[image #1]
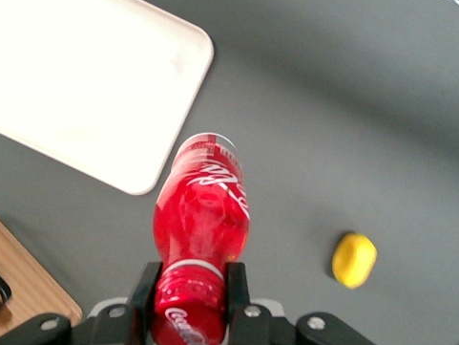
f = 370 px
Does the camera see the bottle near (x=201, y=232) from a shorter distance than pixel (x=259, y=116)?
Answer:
yes
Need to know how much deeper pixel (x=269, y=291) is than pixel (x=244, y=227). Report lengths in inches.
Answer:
17.1 inches
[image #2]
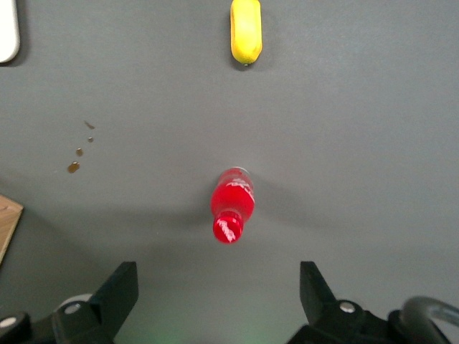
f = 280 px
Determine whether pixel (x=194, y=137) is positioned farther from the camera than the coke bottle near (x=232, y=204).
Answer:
yes
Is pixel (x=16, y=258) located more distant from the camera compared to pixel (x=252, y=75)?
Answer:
yes
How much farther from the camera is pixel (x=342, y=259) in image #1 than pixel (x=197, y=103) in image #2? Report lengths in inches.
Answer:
6.5 inches
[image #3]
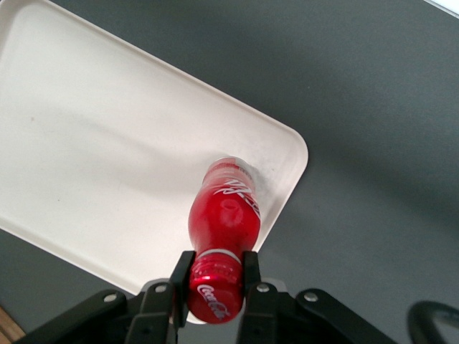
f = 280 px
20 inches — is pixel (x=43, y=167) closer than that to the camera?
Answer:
yes
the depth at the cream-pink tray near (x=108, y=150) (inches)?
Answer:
12.8 inches
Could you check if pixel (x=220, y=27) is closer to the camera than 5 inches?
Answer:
no
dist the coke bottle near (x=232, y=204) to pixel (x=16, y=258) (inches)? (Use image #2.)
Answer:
16.9 inches
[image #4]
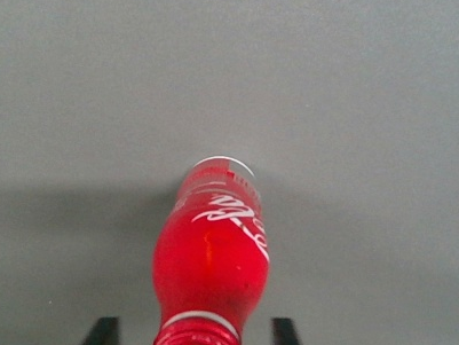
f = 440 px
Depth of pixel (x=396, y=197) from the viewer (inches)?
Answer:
11.9 inches
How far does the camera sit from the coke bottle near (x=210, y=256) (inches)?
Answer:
6.5 inches
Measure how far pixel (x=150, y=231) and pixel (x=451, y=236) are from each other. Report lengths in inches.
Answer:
8.3 inches
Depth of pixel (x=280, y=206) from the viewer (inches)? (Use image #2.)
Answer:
17.3 inches
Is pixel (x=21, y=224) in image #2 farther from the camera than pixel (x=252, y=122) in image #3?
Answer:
yes
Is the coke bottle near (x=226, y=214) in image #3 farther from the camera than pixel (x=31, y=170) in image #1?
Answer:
no
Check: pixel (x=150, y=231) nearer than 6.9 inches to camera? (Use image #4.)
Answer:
no
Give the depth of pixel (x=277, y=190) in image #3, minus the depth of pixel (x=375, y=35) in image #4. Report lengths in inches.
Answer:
2.1 inches
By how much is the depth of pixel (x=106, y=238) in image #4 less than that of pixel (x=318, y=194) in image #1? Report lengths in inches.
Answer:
10.8 inches
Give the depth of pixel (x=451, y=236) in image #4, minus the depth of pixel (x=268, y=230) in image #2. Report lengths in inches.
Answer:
-5.4 inches
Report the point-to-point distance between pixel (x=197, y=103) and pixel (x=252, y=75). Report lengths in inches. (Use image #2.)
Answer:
3.5 inches
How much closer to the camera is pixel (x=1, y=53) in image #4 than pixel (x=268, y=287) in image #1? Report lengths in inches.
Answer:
13.1 inches
